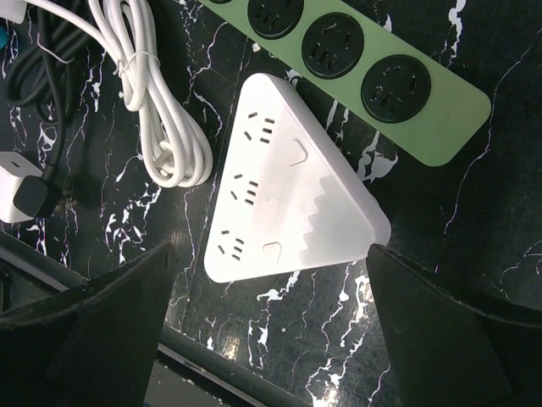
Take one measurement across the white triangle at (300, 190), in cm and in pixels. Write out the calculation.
Real size ≈ 10.7 cm
Opposite edges: (223, 174), (379, 208)
Size in the image = sqrt((379 - 223)^2 + (208 - 174)^2) = 160 px
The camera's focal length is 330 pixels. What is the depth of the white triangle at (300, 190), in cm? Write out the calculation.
Depth = focal length * real size / size in the image = 330 * 10.7 / 160 = 22.1 cm
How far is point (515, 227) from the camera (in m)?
0.196
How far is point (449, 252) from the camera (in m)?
0.212
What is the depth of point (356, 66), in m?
0.190
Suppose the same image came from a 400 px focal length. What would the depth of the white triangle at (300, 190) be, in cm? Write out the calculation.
Depth = focal length * real size / size in the image = 400 * 10.7 / 160 = 26.8 cm
